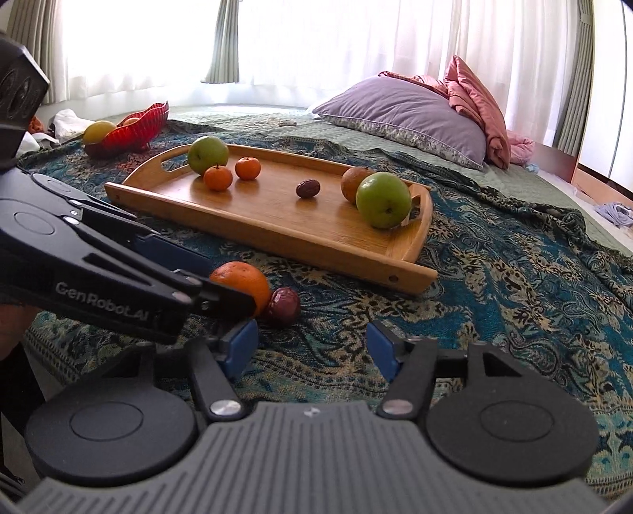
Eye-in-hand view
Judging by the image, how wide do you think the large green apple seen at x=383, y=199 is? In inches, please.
Somewhere near 2.2 inches.
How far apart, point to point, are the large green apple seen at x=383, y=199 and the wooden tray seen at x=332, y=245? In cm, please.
roughly 8.7 centimeters
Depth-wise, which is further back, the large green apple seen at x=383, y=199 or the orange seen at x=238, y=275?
I think the large green apple.
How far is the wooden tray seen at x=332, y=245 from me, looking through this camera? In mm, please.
228 millimeters or so.
